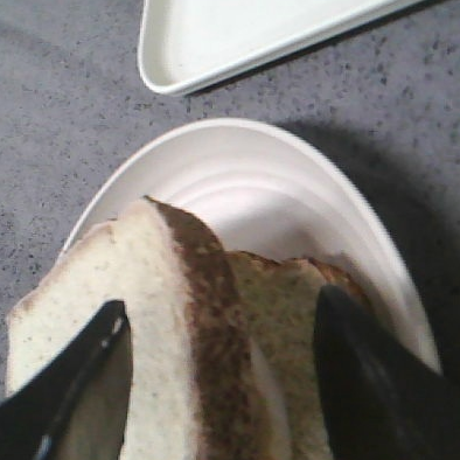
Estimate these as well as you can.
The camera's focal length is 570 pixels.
Operator question: is the round white plate at [264, 189] to the gripper's left in this view?
Answer: No
Give me the range from the camera to the bread at [200, 417].
Answer: 125 millimetres
How far forward along the gripper's axis does the round white plate at [264, 189] sit relative to the gripper's fingertips?
Answer: 84 millimetres
How far do I need to slide sideways to line up with the bread at [200, 417]?
Answer: 6 millimetres to the left
